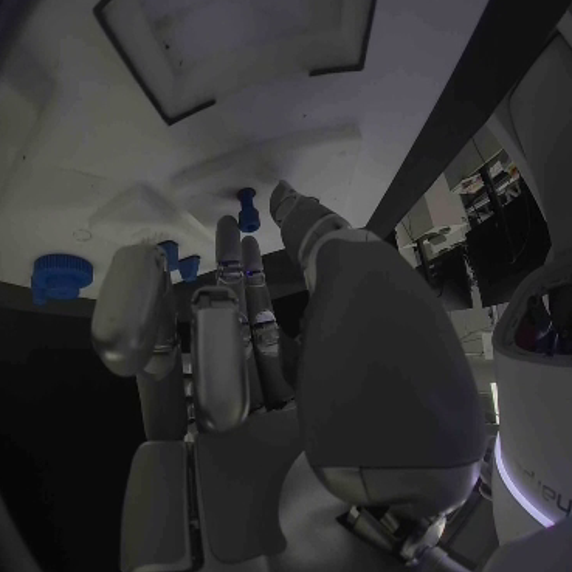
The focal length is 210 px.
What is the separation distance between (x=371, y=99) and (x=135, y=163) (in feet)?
0.393

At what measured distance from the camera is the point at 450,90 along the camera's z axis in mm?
74

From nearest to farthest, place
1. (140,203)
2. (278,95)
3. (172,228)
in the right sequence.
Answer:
(278,95), (140,203), (172,228)

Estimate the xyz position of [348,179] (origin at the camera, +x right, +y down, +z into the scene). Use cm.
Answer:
(4.3, -6.1, 13.6)

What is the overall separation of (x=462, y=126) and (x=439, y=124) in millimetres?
27

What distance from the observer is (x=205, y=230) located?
160 mm

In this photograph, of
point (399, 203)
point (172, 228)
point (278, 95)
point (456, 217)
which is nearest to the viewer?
point (278, 95)

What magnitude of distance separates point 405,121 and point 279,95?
0.077 m

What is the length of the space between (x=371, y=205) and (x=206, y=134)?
168mm

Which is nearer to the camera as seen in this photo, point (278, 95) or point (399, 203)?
point (278, 95)

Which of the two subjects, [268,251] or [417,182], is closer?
[417,182]

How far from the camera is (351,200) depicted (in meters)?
0.179

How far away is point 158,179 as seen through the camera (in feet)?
0.322

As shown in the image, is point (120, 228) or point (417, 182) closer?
point (120, 228)

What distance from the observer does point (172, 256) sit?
0.497 feet

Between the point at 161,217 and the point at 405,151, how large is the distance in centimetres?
17.5

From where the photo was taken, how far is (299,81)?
7.0 centimetres

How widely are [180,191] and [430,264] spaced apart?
1.787 meters

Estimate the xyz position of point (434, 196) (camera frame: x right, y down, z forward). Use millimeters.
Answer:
(1037, -511, 1180)

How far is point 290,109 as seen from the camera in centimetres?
8.3

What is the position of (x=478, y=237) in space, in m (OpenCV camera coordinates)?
(0.971, -0.198, 0.768)

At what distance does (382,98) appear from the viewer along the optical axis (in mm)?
81

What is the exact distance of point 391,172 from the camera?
0.147 meters
